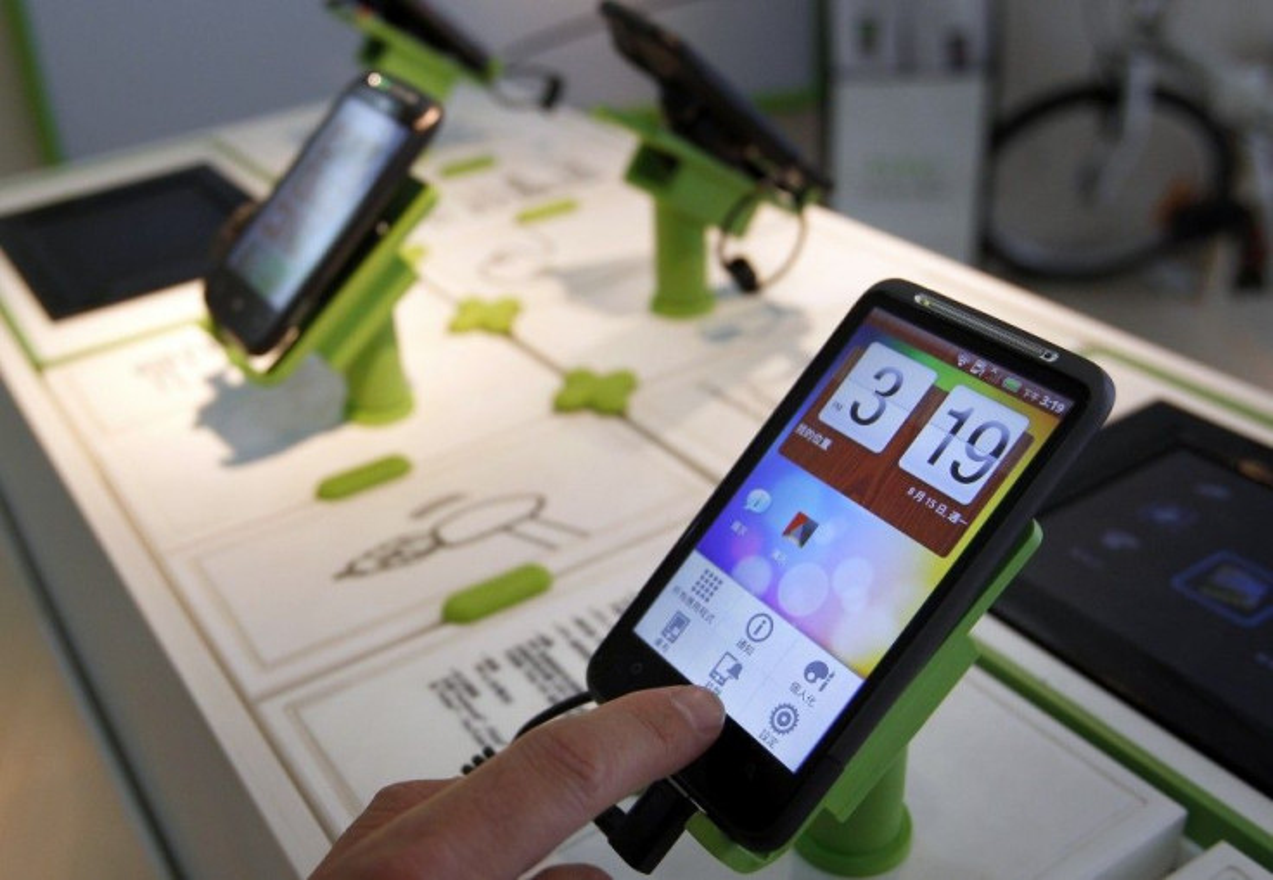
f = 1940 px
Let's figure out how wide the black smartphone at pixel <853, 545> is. 0.062 m
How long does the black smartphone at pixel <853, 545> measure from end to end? 0.129 m
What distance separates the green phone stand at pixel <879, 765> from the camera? 0.433 m
